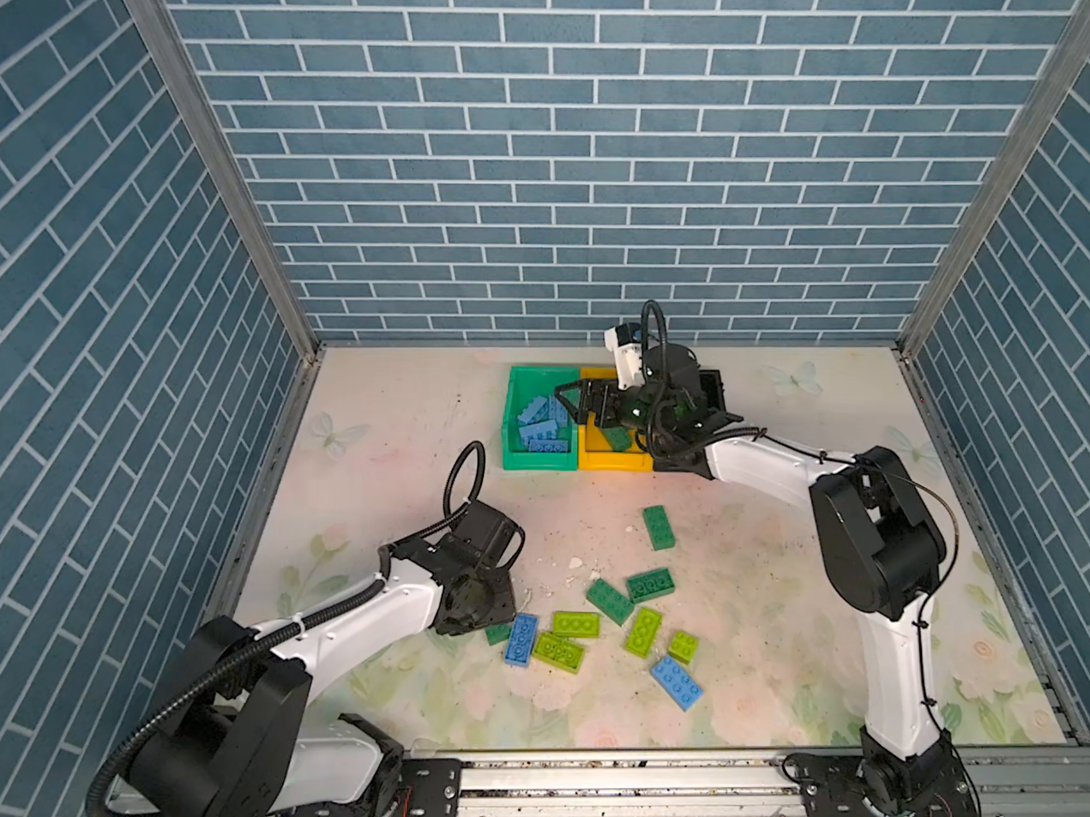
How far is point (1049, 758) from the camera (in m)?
0.794
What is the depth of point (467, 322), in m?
1.235
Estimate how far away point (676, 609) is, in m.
0.906
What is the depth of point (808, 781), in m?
0.752
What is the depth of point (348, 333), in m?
1.265
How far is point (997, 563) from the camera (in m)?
1.009
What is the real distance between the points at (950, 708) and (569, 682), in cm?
49.7
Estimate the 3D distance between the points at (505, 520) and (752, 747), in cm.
42.5
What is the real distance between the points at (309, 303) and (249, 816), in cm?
94.7
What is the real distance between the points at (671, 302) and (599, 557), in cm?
50.8
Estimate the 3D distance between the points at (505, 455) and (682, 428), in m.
0.344
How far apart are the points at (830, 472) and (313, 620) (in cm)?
45.9
